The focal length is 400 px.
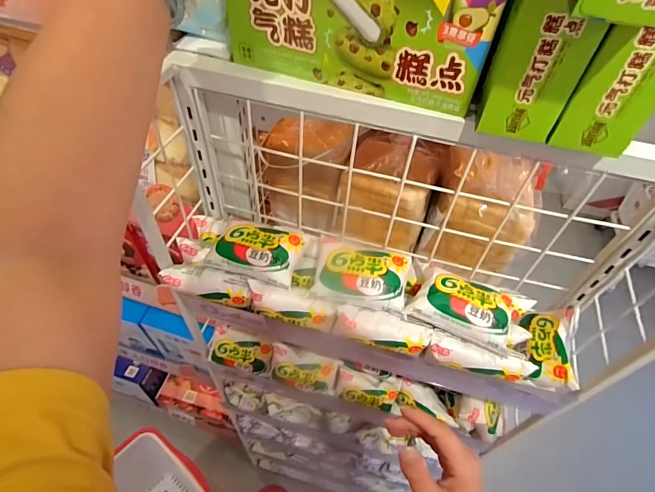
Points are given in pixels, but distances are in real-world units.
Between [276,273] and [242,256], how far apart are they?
39 millimetres

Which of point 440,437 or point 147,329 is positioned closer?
point 440,437

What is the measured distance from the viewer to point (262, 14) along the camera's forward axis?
30.0cm

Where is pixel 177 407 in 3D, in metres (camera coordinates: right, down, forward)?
(-0.502, 0.539, 1.337)

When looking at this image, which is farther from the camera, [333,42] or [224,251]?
[224,251]

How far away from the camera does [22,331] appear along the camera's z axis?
18.9 cm

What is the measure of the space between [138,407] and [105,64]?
4.546 feet

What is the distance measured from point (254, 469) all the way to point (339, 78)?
1.361 m

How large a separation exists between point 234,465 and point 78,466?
1387mm

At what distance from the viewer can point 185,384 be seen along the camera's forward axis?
131.5 centimetres

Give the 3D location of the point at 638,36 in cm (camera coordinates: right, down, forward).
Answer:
(17.5, -11.7, 22.4)

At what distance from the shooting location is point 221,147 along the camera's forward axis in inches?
16.76

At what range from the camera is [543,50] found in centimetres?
24.2

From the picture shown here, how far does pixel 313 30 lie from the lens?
296 millimetres

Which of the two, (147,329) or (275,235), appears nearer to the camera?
(275,235)

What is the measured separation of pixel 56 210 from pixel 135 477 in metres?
1.110

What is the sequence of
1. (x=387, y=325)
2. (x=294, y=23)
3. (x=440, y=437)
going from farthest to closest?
1. (x=387, y=325)
2. (x=440, y=437)
3. (x=294, y=23)

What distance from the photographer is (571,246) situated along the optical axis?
41.4 centimetres

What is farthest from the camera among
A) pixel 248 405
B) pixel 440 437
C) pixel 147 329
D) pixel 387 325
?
pixel 147 329

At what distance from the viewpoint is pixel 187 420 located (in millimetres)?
1406

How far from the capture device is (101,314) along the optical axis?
0.229 m

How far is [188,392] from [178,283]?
41.74 inches

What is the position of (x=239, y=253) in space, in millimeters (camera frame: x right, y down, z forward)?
(-90, 8, 405)
